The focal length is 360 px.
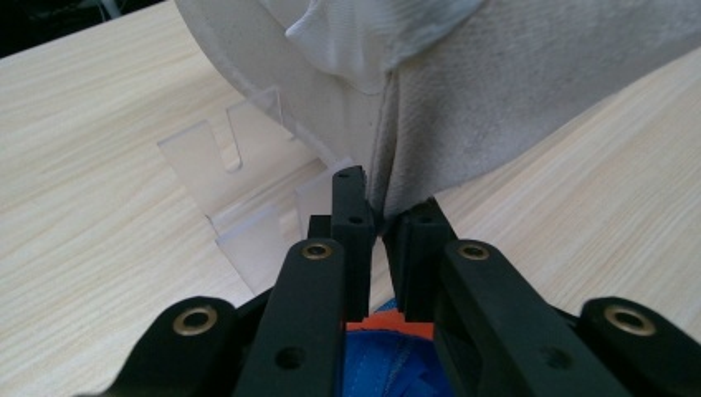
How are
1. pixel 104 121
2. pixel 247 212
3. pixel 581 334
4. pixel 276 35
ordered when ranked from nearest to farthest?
pixel 581 334, pixel 276 35, pixel 247 212, pixel 104 121

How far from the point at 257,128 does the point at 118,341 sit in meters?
0.13

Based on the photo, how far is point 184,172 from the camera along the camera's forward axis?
0.19 m

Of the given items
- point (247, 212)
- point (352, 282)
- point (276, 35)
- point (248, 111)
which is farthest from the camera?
point (247, 212)

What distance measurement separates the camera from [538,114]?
0.279 feet

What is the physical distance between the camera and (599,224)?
210mm

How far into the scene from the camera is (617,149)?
0.24 meters

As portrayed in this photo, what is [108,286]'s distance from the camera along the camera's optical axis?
7.80 inches

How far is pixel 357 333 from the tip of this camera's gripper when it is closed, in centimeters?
6.4

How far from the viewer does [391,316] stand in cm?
13.0

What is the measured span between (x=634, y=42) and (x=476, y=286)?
5.8 centimetres

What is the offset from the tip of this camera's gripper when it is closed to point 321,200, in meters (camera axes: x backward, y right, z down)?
(-0.050, -0.017, 0.006)

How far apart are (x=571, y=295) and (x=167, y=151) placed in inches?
8.55

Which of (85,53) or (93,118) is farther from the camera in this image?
(85,53)

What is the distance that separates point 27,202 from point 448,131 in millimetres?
279

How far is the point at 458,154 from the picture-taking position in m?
0.09

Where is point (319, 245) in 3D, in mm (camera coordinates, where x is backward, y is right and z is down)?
(-79, -7, 10)

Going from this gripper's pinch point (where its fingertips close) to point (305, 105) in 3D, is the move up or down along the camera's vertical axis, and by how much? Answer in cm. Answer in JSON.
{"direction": "up", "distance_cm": 4.3}

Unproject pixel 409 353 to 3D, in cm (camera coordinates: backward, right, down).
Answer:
(-14.6, 2.4, 6.3)

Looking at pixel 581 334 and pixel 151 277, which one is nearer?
pixel 581 334

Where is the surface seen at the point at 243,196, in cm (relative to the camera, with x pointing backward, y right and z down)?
(-22.5, -6.7, -0.2)

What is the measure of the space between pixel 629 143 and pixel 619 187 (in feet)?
0.14

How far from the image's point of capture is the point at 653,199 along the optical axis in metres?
0.22

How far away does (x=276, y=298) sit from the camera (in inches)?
2.46

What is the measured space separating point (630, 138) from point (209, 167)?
0.912 feet

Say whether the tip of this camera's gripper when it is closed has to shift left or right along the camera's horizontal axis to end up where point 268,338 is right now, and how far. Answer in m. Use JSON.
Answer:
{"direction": "left", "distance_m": 0.017}

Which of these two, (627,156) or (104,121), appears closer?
(627,156)
